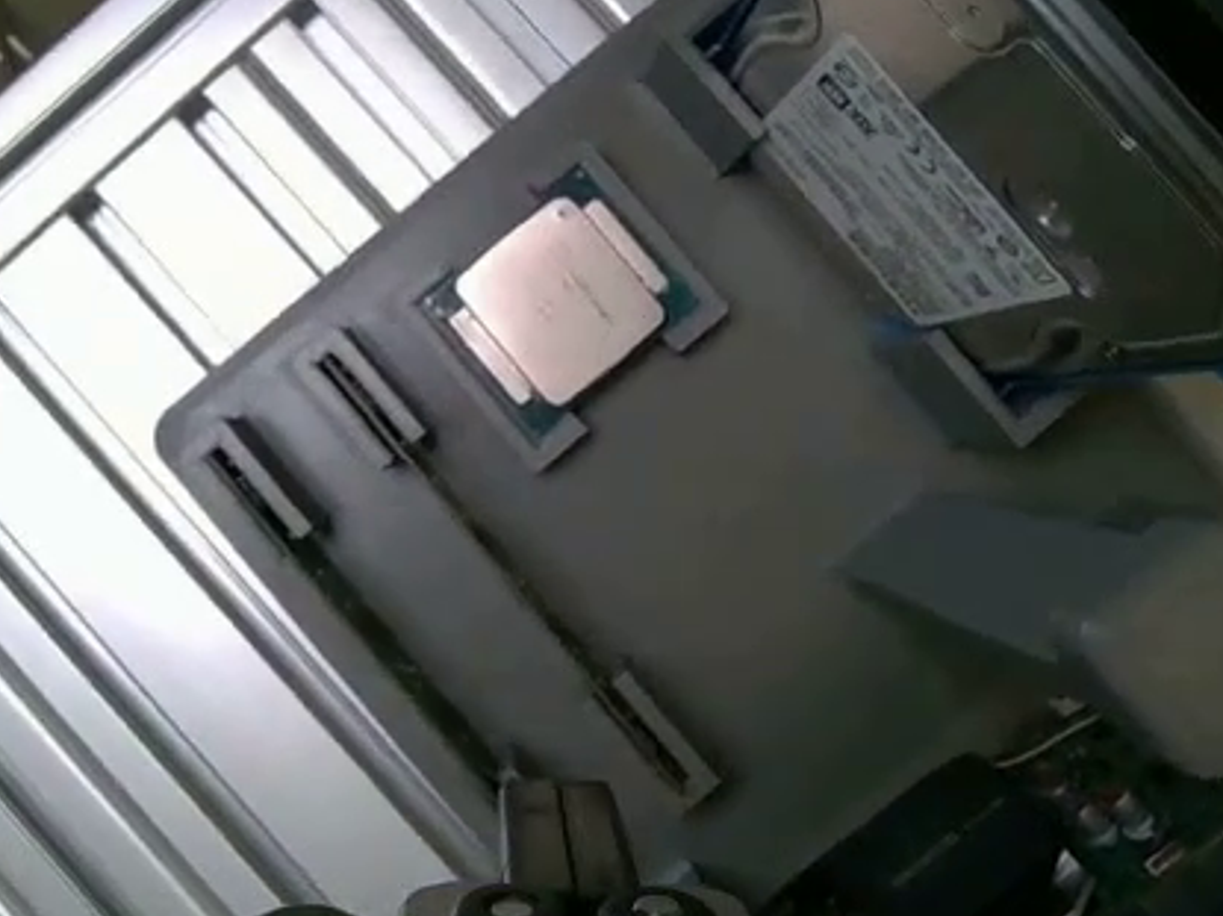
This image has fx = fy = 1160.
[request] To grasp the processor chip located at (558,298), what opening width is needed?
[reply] Approx. 4.4 cm.
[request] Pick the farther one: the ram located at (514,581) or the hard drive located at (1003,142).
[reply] The ram.
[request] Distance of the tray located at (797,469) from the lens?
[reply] Approx. 30.0 cm.
